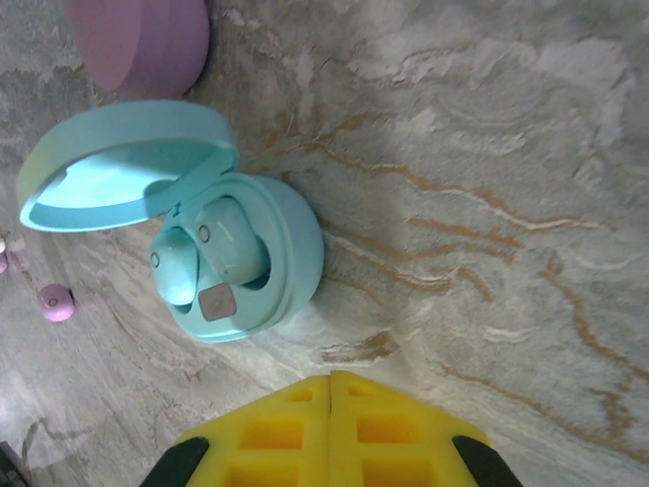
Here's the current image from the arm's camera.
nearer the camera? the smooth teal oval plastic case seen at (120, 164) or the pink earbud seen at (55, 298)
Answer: the smooth teal oval plastic case
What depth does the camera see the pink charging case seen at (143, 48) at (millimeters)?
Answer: 103 millimeters
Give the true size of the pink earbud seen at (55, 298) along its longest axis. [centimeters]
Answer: 2.1 centimeters
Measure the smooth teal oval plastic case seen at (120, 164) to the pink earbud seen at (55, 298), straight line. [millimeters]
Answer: 162 millimeters
